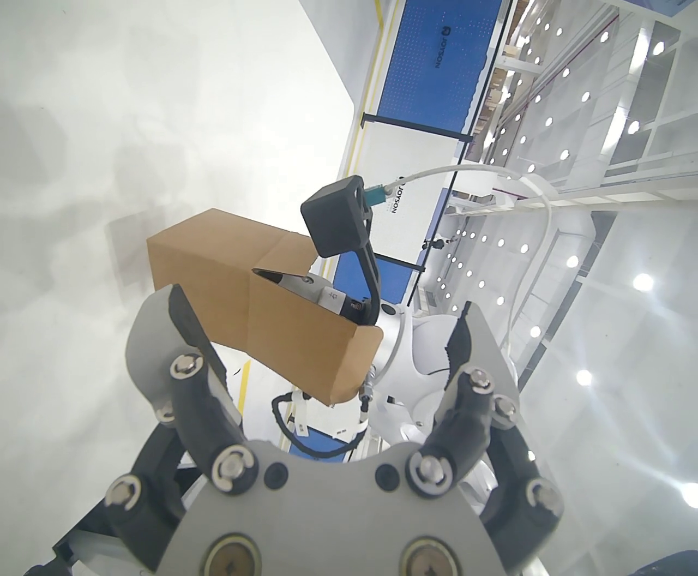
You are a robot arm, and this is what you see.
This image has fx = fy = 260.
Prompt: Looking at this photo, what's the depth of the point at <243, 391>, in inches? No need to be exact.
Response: 83 in

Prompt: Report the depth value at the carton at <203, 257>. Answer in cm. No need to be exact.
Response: 18 cm

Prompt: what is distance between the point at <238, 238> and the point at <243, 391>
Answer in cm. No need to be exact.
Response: 217 cm

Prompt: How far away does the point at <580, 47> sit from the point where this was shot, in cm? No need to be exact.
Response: 396 cm

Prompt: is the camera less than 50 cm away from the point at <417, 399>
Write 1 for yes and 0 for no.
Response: 1

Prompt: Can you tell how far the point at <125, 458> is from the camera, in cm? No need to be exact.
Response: 29 cm

